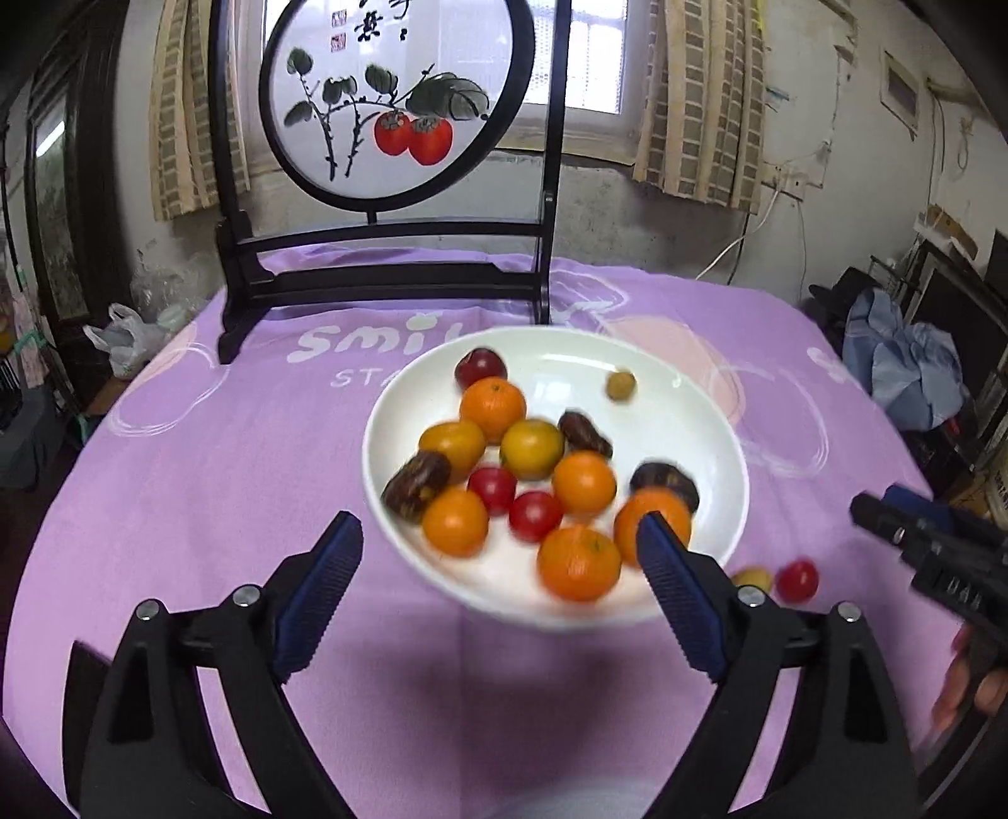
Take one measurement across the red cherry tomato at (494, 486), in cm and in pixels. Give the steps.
Actual size ≈ 2.8 cm
Edge pixels: (479, 468), (510, 505)
Apparent size = √((510 − 479)² + (505 − 468)²) = 48 px
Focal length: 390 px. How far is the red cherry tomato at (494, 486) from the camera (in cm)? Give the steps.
Distance from the camera = focal length × actual size ÷ apparent size = 390 × 2.8 ÷ 48 = 22.8 cm
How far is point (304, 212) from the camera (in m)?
0.862
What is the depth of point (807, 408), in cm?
30.6
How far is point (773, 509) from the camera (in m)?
0.231
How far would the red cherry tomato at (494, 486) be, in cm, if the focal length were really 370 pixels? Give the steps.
Distance from the camera = focal length × actual size ÷ apparent size = 370 × 2.8 ÷ 48 = 21.6 cm
